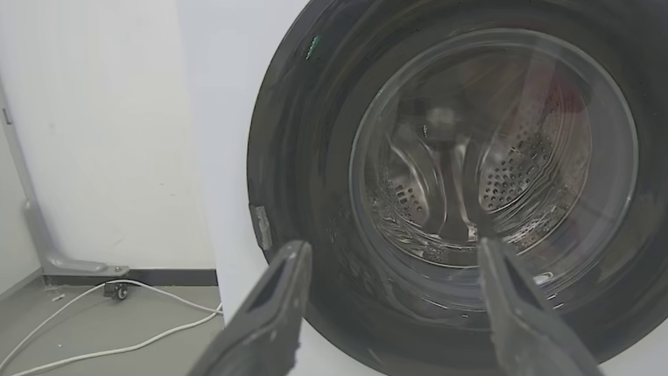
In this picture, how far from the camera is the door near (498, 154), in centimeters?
Roughly 47.8 centimeters from the viewpoint.
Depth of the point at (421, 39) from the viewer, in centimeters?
Maybe 39.7 centimeters.
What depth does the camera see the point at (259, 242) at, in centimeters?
Approximately 44.9 centimeters.
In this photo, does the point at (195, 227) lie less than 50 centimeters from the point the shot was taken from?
No
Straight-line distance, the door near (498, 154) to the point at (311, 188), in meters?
roughly 0.216 meters
